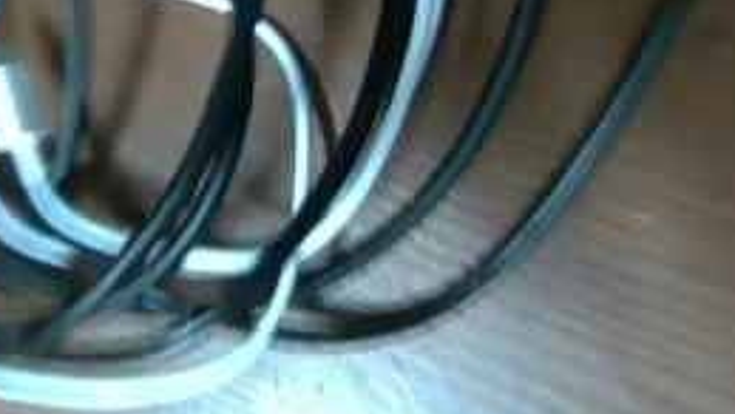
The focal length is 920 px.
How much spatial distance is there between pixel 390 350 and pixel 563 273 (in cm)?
3.8

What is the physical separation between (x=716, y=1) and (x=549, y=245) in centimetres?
5.3

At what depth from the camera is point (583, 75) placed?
17.7 centimetres

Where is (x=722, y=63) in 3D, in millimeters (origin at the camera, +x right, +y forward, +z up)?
(63, 171, 26)

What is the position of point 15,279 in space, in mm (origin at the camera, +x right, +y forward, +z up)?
(-83, 209, -17)

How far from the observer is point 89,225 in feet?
0.65

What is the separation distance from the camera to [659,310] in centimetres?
17.8

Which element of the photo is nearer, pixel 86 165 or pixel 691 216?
pixel 691 216

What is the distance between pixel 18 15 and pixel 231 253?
75 mm

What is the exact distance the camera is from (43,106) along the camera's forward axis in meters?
0.20

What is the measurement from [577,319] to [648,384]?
1.7 cm

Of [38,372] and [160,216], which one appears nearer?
[160,216]

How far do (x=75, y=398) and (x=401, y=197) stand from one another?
0.09m

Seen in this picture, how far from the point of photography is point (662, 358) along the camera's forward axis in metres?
0.18

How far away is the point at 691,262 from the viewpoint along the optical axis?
17.6 centimetres

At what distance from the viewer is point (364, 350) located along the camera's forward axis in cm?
19.2

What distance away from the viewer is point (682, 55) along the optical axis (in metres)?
0.17

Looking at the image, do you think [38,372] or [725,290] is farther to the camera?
[38,372]

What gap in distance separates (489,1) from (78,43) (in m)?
0.09

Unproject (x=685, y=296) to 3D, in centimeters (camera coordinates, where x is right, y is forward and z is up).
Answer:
(5.8, 17.7, -1.6)

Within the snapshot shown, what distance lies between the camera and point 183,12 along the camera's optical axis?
194 mm
